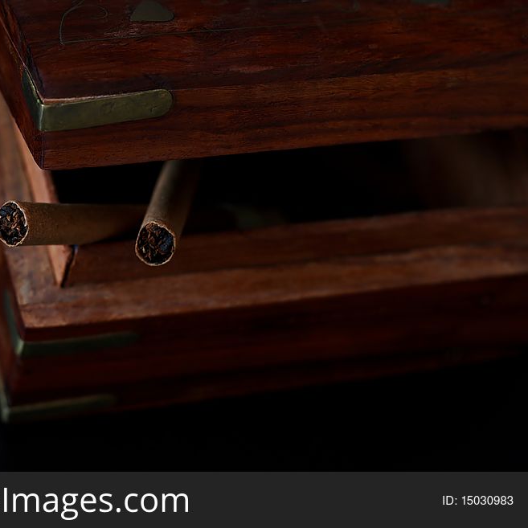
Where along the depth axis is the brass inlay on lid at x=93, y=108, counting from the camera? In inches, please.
12.8 in.

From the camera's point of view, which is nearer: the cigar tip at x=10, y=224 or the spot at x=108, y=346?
The cigar tip at x=10, y=224.

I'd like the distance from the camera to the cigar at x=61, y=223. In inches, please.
13.5 in.

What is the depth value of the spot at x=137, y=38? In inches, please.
13.4 in.

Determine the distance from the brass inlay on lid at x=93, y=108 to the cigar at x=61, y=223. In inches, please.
1.1 in.

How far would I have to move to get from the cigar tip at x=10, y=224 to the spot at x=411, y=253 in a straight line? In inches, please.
4.3 in.

